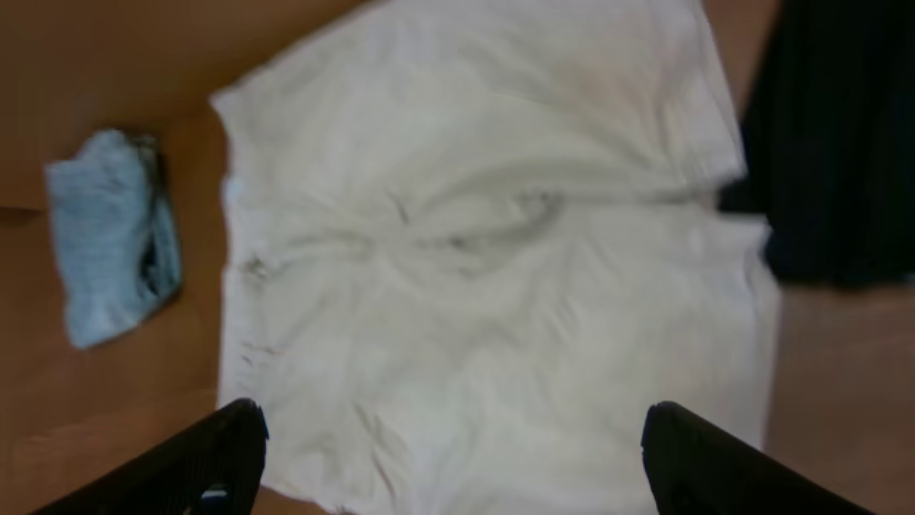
Is the black garment at 827,183 positioned to the left or right of the gripper in this frame?
Answer: With respect to the fingers, the black garment at 827,183 is located on the right.
How far is it, along the gripper's heading, from the fingertips to the black garment at 827,183? Round it.
Answer: Counting only the direction the gripper points, the black garment at 827,183 is ahead of the jaw tips by 0.20 meters.
